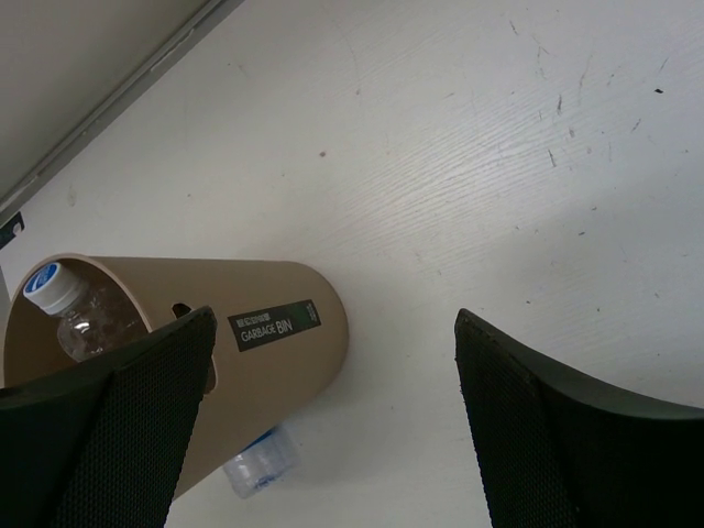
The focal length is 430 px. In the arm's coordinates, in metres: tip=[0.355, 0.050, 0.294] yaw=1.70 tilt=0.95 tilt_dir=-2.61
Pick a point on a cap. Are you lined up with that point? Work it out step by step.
Cap: at (55, 286)
Going straight down, the gripper lands at: (490, 277)
Error right in the picture ≈ -0.228 m
Error up in the picture ≈ -0.002 m
Picture right, in the arm's axes = (cos(yaw), sin(yaw)) = (cos(1.70), sin(1.70)) = (-0.129, 0.992)
Picture up, in the arm's axes = (-sin(yaw), cos(yaw)) = (-0.992, -0.129)
Move = error right × picture right + error up × picture up = -0.228 × (-0.129, 0.992) + (-0.002) × (-0.992, -0.129) = (0.031, -0.226) m
Target = tip + move = (0.355, 0.050) + (0.031, -0.226) = (0.386, -0.176) m
Distance to move = √(0.031² + (-0.226)²) = 0.228 m
Lined up (within 0.02 m)? 0.228 ≥ 0.02, so no
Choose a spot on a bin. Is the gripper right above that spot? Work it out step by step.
Bin: at (279, 351)
Going straight down, the gripper lands at: (490, 277)
Error right in the picture ≈ -0.137 m
Error up in the picture ≈ -0.058 m
Picture right, in the arm's axes = (cos(yaw), sin(yaw)) = (cos(1.70), sin(1.70)) = (-0.129, 0.992)
Picture up, in the arm's axes = (-sin(yaw), cos(yaw)) = (-0.992, -0.129)
Move = error right × picture right + error up × picture up = -0.137 × (-0.129, 0.992) + (-0.058) × (-0.992, -0.129) = (0.075, -0.128) m
Target = tip + move = (0.355, 0.050) + (0.075, -0.128) = (0.430, -0.078) m
Distance to move = √(0.075² + (-0.128)²) = 0.148 m
Lined up (within 0.02 m)? 0.148 ≥ 0.02, so no
